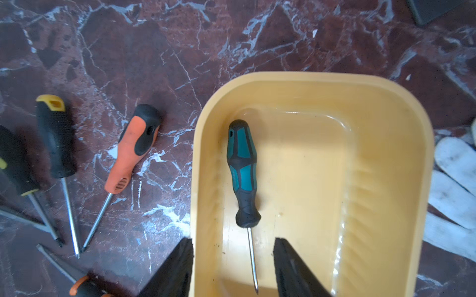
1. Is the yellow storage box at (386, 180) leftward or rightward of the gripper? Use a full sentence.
With respect to the fingers, the yellow storage box at (386, 180) is located on the right.
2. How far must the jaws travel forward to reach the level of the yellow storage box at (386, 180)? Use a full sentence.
Only counting the approach direction, the yellow storage box at (386, 180) is forward of the fingertip plane by 5.3 centimetres.
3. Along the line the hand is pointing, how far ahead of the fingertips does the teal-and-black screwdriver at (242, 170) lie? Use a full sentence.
Looking down the gripper's axis, the fingertips are behind the teal-and-black screwdriver at (242, 170) by 6.8 centimetres.
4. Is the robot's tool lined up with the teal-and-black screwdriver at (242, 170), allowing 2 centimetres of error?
yes
